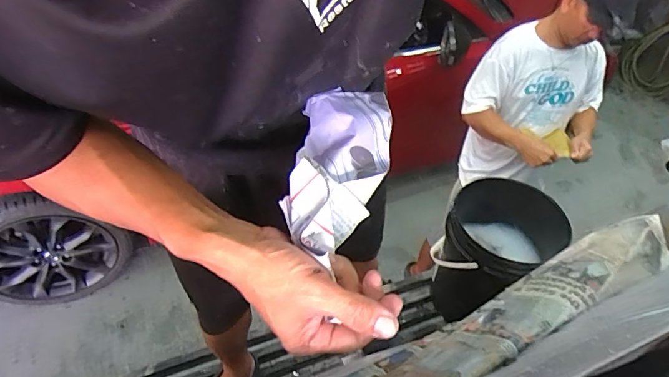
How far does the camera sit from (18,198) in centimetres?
169.1

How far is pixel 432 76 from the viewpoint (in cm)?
231.4

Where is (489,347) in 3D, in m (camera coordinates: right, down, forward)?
(0.152, 0.155, 0.425)

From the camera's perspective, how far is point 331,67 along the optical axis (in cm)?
42.1

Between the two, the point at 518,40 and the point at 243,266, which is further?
the point at 518,40

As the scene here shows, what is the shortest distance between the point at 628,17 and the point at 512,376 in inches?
52.18

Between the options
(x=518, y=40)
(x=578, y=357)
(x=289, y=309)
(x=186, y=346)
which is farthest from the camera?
(x=186, y=346)

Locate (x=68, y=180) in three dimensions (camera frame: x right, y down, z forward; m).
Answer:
(-0.221, -0.006, 0.361)

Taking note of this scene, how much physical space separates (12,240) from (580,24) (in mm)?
2234

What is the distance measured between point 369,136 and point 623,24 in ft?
4.034

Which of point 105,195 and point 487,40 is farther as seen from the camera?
point 487,40

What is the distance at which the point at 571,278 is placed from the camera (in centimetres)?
52.2

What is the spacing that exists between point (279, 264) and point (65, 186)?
196mm

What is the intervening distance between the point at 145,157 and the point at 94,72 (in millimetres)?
143

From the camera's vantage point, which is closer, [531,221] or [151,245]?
[531,221]

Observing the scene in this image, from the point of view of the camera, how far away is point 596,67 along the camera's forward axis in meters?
1.569

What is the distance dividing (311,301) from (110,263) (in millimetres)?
1965

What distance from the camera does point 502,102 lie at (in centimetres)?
153.6

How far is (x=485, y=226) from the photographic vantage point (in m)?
1.341

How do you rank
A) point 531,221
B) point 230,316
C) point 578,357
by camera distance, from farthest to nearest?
point 531,221 > point 230,316 > point 578,357

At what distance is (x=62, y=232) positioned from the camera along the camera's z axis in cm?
175.3

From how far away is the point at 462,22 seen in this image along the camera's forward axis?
2.031m

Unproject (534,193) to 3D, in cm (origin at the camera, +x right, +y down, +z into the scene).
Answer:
(55.5, 1.5, 120.7)
